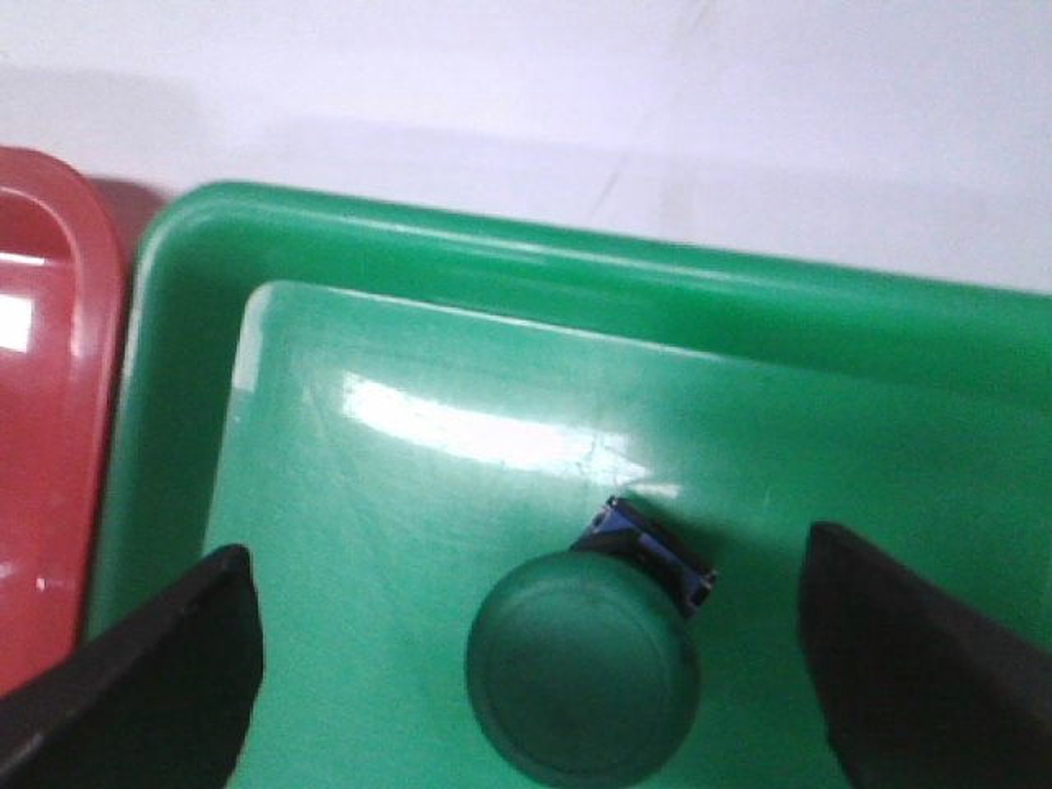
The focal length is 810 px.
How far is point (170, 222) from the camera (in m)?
0.210
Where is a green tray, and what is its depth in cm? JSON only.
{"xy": [758, 395], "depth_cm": 20.1}
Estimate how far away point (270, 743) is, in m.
0.222
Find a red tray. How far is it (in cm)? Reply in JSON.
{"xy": [45, 316], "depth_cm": 24.7}
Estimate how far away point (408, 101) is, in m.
0.226
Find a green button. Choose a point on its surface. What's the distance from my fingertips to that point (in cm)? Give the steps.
Where the fingertips would meet: at (541, 597), depth ≈ 11.7 cm
Green button: at (582, 658), depth ≈ 12.9 cm
Forward = object depth − fingertip depth = 12.9 − 11.7 = 1.2 cm
Right of the fingertips ≈ 0.7 cm
Down from the fingertips ≈ 1.3 cm
Total distance = √(forward² + right² + down²) = √(1.2² + 0.7² + 1.3²) = 1.9 cm
